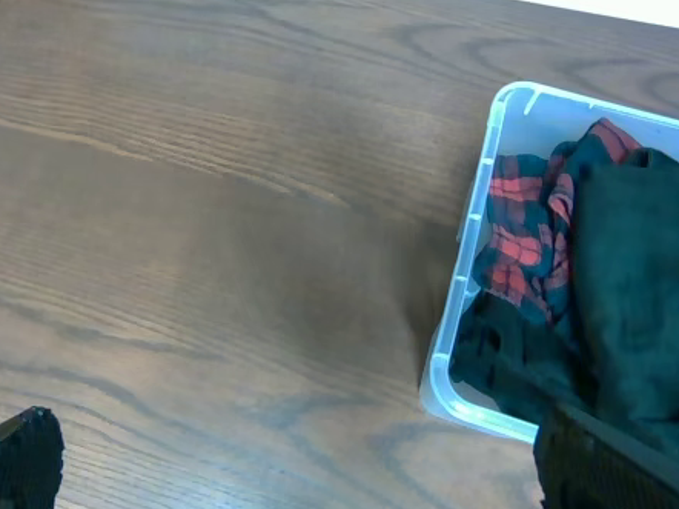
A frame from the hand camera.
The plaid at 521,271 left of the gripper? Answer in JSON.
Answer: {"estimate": false}
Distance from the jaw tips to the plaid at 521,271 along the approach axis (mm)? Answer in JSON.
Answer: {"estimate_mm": 263}
